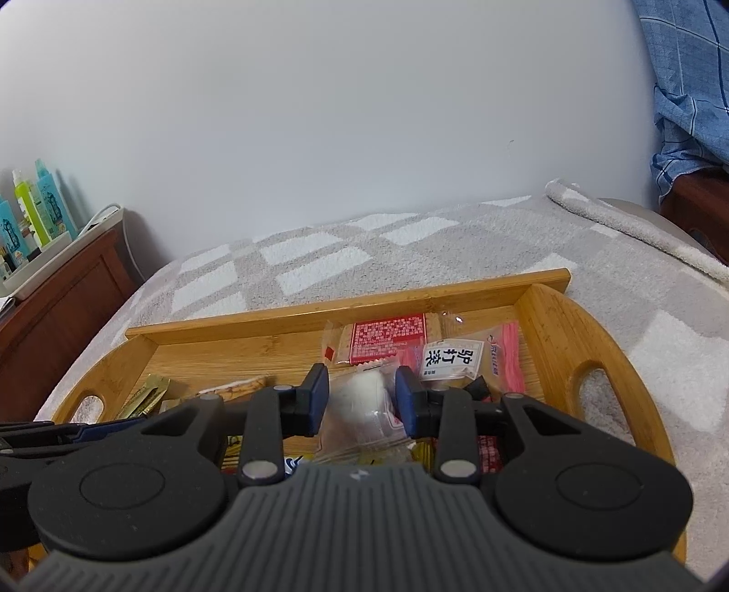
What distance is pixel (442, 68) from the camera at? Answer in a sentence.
Pixel (442, 68) is at a depth of 37.6 centimeters.
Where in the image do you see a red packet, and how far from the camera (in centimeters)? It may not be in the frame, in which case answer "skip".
(387, 339), 20.3 centimeters
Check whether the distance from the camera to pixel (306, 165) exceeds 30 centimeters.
Yes.
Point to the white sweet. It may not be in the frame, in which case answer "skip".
(365, 401)
